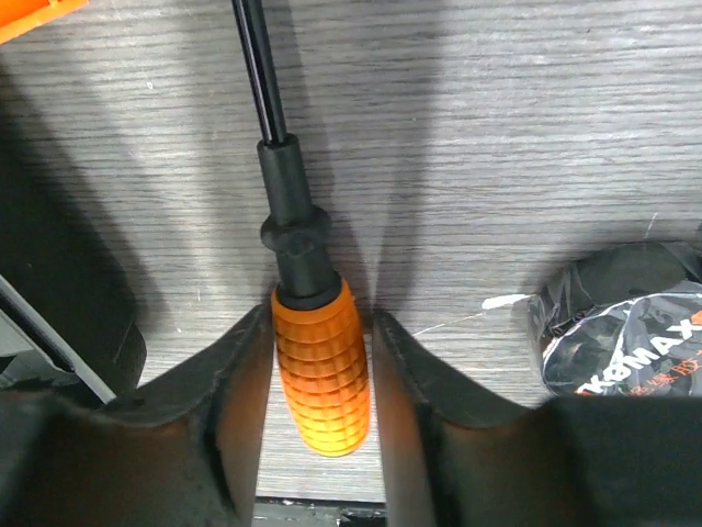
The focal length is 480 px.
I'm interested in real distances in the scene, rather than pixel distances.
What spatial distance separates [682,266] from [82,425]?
0.131 m

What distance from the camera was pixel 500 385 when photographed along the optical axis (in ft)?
0.559

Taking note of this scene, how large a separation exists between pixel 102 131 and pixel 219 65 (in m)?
0.035

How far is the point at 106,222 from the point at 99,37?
0.050 m

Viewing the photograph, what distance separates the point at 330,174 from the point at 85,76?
5.9 cm

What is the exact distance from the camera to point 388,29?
0.309ft

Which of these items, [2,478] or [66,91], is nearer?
[2,478]

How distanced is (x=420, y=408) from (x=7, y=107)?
0.114 meters

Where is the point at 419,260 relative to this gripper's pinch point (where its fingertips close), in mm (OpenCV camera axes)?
(29, -18, -15)

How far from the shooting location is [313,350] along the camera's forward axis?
131mm

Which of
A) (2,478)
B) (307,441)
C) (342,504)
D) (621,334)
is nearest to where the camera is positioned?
(2,478)

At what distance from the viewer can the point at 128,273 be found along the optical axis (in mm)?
141

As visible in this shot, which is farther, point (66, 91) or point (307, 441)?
point (307, 441)

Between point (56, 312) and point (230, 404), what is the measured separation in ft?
0.186

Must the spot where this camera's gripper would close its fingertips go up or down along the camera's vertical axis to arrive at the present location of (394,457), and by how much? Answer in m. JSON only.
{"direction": "down", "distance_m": 0.022}

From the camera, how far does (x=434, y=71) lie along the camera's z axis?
0.327ft

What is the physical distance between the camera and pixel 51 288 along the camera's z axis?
110 mm

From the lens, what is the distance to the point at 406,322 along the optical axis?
150 millimetres

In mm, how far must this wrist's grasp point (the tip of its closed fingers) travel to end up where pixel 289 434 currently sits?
79

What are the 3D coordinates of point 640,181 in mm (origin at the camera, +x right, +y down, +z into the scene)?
(68, -19, 114)

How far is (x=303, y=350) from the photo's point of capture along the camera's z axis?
0.131 meters

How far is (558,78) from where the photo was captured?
0.327 feet

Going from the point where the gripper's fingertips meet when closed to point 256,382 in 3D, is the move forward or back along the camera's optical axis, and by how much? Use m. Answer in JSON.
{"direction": "back", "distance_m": 0.036}

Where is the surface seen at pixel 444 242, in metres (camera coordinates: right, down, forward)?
(0.025, -0.006, 0.129)

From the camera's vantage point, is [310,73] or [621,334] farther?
[621,334]

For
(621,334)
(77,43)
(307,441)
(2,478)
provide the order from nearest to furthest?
(2,478) < (77,43) < (621,334) < (307,441)

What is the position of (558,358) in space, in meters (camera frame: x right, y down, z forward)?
(0.056, 0.026, 0.131)
